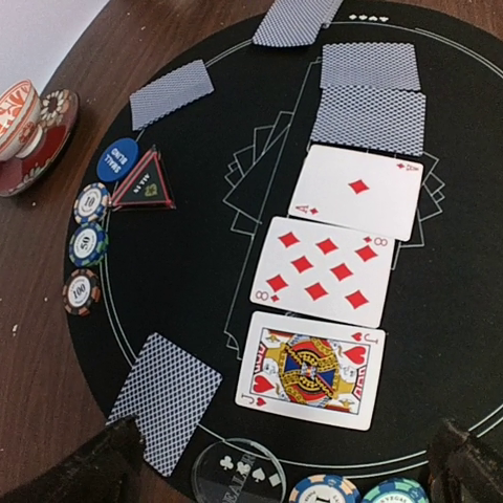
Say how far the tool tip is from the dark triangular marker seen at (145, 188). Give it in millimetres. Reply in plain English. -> Straight-line range from the fingertips to the dark triangular marker seen at (145, 188): 245 mm.
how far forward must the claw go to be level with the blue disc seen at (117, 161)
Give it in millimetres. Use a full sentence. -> The fingertips would draw level with the blue disc seen at (117, 161) after a forward move of 245 mm.
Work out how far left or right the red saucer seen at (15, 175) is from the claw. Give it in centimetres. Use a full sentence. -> Measured sideways from the fingers, the position of the red saucer seen at (15, 175) is 33.1 cm left.
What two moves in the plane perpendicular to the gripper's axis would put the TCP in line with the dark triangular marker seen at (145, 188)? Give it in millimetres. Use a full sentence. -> The in-plane displacement from the gripper axis to the dark triangular marker seen at (145, 188) amounts to 118 mm left and 30 mm up.
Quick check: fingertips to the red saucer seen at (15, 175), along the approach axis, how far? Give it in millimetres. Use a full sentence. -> Only counting the approach direction, the red saucer seen at (15, 175) is forward of the fingertip plane by 286 mm.
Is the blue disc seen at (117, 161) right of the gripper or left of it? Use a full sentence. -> To reach the blue disc seen at (117, 161), the hand has to go left.
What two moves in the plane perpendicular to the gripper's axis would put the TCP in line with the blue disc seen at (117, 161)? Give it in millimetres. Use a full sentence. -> Aligning the claw with the blue disc seen at (117, 161) in the gripper frame takes 157 mm left and 50 mm up.
